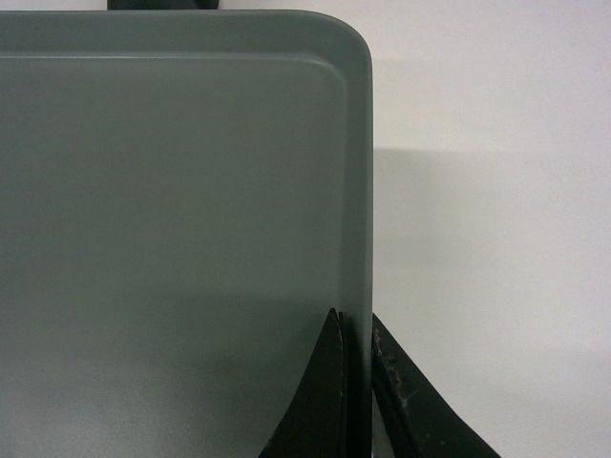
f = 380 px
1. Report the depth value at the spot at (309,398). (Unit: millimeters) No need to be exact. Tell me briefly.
Around 69 mm.
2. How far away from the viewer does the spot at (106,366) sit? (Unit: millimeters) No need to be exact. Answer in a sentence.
That's 103 mm.
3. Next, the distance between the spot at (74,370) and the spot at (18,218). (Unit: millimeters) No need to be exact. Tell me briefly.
56 mm
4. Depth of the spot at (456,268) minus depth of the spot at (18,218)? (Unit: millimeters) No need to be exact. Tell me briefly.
By about 85 mm.
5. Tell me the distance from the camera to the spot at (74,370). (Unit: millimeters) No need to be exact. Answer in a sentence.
The camera is 103 mm from the spot at (74,370).
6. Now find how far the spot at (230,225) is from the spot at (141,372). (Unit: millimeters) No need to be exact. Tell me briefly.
Best guess: 50 mm.
